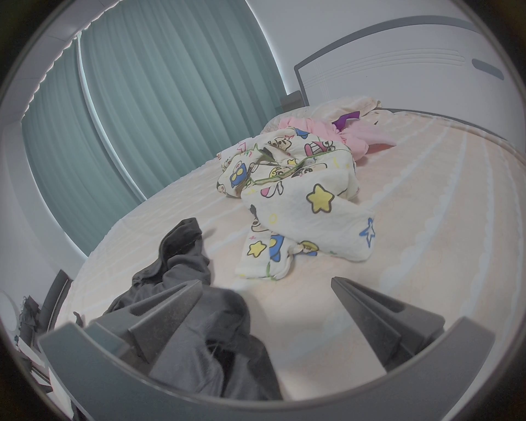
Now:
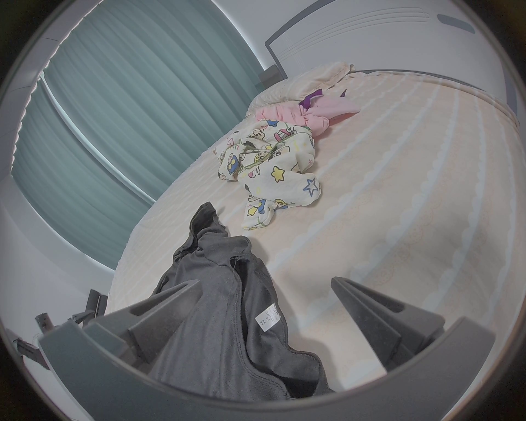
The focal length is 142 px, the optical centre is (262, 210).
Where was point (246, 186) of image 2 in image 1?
[252, 207]
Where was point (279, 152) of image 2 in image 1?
[309, 169]
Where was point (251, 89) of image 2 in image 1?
[270, 110]
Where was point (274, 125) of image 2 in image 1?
[304, 136]
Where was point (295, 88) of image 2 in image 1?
[321, 113]
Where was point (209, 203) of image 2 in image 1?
[194, 220]
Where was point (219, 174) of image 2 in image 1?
[218, 185]
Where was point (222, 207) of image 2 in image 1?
[211, 228]
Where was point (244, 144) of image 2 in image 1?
[260, 151]
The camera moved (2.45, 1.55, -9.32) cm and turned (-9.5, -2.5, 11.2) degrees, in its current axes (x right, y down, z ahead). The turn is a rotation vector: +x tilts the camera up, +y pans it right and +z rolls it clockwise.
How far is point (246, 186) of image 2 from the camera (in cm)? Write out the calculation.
Match in image 1: (252, 207)
Lens distortion: small
Corrected for the turn = (252, 207) rotated by (9.5, 2.5, -11.2) degrees = (255, 185)
Parallax in x = 255 - 246 = 9 px, too small to triangulate
Depth ≈ 28.0 cm
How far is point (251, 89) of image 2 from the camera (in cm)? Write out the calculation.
Match in image 1: (270, 110)
Lens distortion: too large to triangulate
Depth ≈ 116.9 cm
